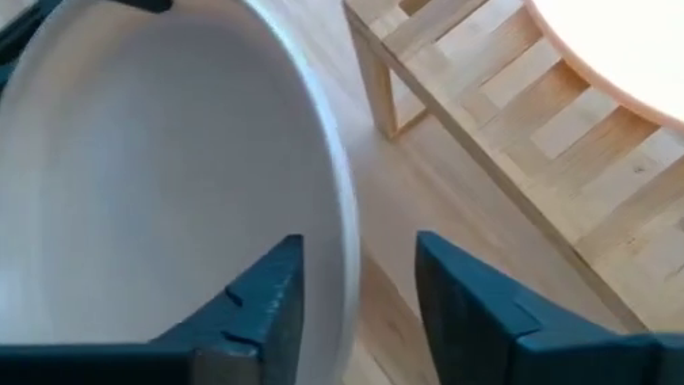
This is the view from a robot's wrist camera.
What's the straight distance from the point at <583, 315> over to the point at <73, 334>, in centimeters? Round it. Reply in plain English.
The distance is about 31 cm.
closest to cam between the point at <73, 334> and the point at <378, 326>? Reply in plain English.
Should be the point at <73, 334>.
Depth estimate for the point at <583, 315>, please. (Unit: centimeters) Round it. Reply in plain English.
The depth is 31 cm.
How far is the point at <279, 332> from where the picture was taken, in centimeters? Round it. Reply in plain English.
Around 7 cm.
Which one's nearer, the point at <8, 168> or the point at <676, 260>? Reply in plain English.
Going with the point at <676, 260>.
